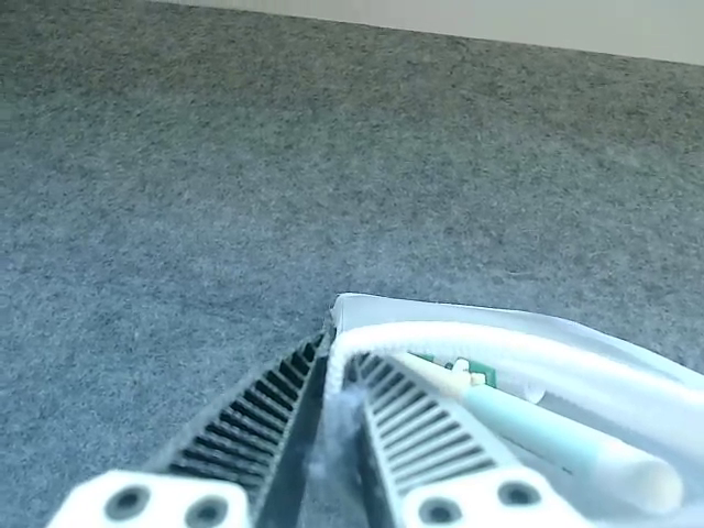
(1) Is it the case that the point at x=307, y=314 is closer to the camera than the point at x=216, y=413?
Solution: no
(2) Where along the depth axis is the point at x=138, y=358, counting from the camera, in centimetres?
Solution: 28.6 centimetres
(3) What depth would a depth sensor at the camera report for the point at x=374, y=208, in centimetres?
Solution: 33.1 centimetres
(4) What's the as-the-crow-flies distance from the point at x=513, y=235 to the point at x=138, y=358, in centimetres?
Solution: 23.8 centimetres
(5) Distance of the point at x=414, y=413 from camera < 8.3 centimetres?
Solution: no
